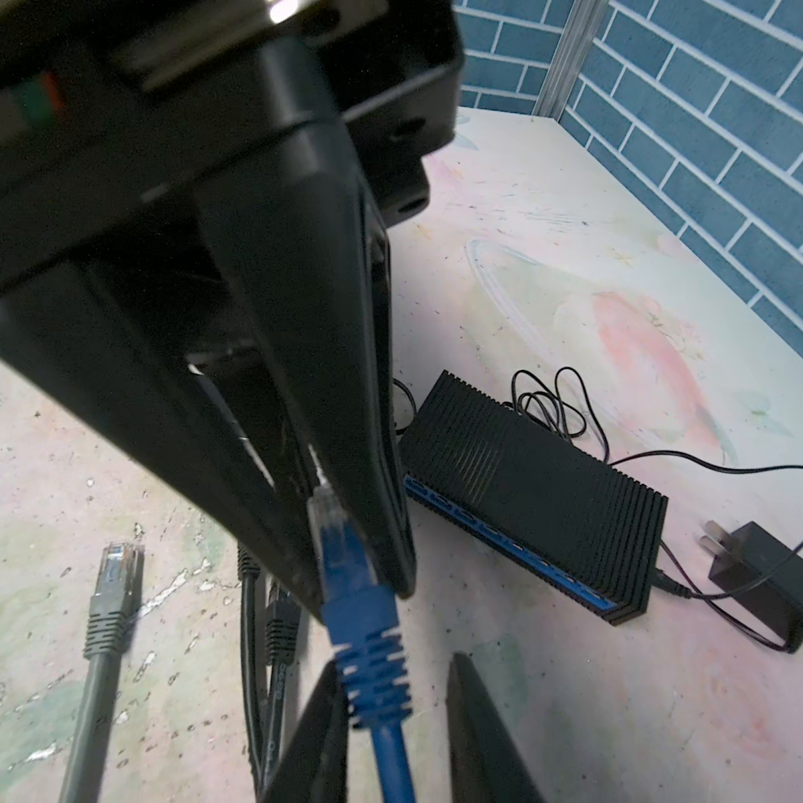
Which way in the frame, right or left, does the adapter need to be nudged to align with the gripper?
left
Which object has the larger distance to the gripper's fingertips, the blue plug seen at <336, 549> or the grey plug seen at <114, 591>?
the grey plug
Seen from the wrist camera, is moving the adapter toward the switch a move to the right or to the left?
left
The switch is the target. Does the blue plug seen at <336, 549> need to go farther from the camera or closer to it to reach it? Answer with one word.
farther
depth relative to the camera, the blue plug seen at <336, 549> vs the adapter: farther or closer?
closer
